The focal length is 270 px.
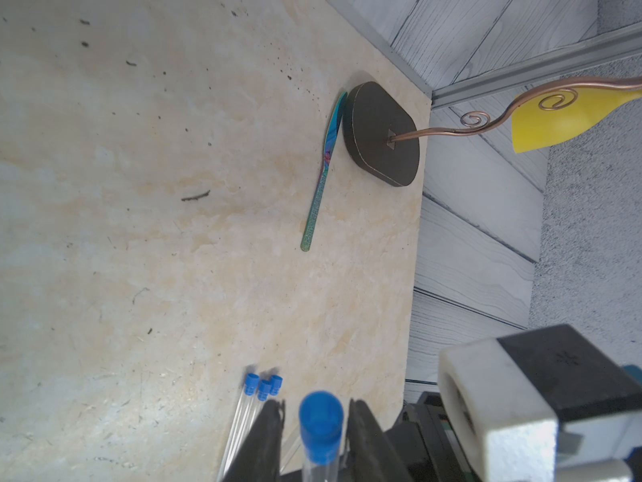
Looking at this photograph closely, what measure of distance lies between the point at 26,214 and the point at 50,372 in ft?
0.357

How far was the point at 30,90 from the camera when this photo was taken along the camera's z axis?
0.569ft

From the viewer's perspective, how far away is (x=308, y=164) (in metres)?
0.364

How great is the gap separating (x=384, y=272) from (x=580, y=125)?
1.106ft

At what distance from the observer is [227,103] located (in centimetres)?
27.5

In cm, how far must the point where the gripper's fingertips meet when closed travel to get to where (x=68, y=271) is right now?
21.1

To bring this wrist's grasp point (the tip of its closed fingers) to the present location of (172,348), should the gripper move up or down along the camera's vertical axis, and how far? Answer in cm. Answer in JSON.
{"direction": "down", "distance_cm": 4.2}

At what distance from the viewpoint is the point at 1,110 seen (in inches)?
6.47

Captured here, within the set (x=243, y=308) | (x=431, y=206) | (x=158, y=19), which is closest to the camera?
(x=158, y=19)

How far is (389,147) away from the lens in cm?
47.0

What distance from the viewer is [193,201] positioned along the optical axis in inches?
10.05

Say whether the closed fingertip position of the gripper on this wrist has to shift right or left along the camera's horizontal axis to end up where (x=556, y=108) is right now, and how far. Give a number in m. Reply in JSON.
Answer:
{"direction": "right", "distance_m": 0.282}

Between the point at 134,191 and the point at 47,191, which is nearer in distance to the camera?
the point at 47,191

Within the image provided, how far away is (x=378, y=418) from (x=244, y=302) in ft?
1.446

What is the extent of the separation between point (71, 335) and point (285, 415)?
0.901 feet

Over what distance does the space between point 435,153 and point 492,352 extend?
0.665 metres

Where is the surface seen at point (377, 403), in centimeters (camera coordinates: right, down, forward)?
(11.8, 32.1, 55.8)

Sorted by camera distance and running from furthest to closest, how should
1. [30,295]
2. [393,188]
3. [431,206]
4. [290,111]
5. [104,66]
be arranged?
[431,206] > [393,188] > [290,111] > [104,66] > [30,295]

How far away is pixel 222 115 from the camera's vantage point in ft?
0.891

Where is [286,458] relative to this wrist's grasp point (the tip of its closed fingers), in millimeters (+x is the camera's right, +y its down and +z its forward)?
(-46, 238, 279)

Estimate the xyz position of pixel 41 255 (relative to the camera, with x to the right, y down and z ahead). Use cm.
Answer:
(-19.8, 1.0, 17.9)

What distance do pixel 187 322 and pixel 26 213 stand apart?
14.3 cm

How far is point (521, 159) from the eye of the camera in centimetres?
57.0

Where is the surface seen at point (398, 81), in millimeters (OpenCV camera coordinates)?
(138, -267, 508)

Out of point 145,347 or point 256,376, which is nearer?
point 145,347

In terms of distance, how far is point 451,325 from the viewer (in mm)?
648
